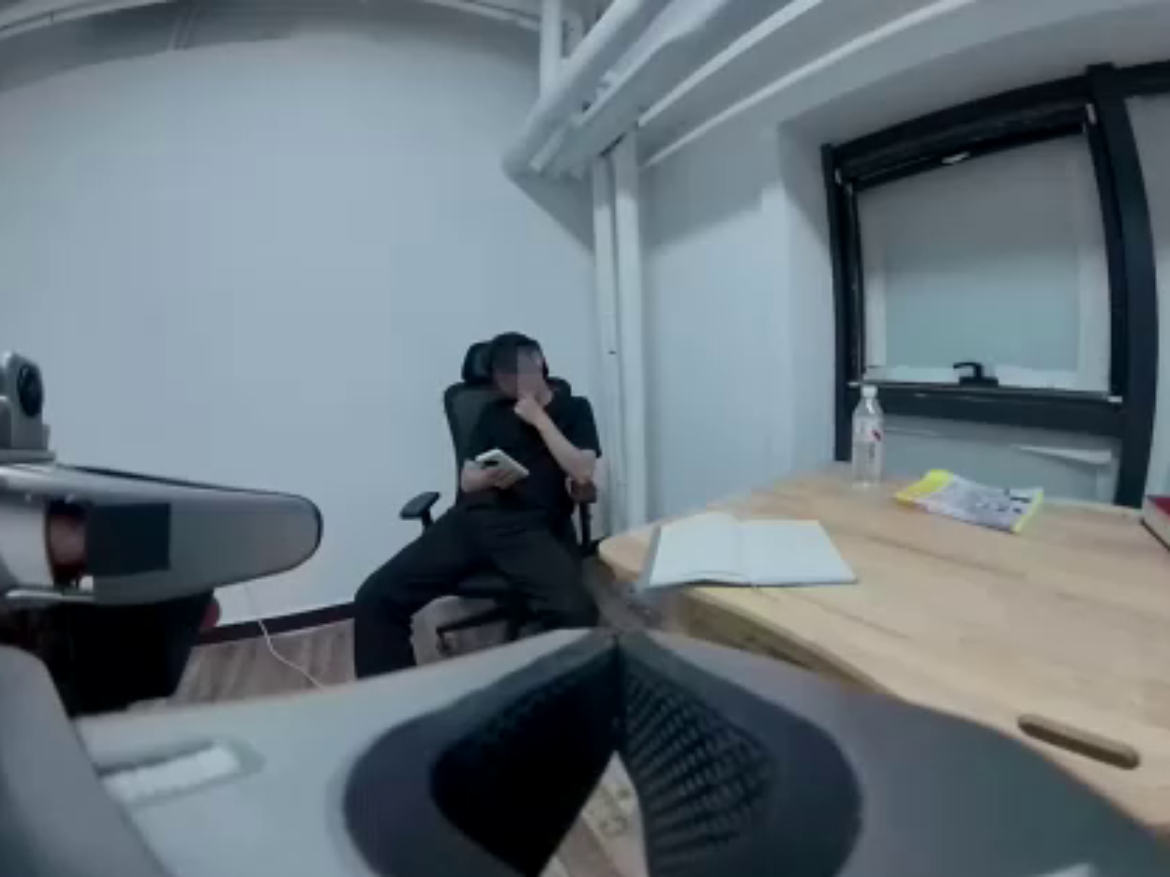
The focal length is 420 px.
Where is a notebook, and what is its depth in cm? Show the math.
Pixel: (749, 555)
Edges: (650, 552), (836, 549)
Size in the image = sqrt((836 - 650)**2 + (552 - 549)**2) = 186 px
Real size ~ 30.3 cm
Depth = focal length * real size / size in the image = 420 * 30.3 / 186 = 68.4 cm
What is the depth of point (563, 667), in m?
0.087
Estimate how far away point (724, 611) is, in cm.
52.5
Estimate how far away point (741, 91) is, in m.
1.264
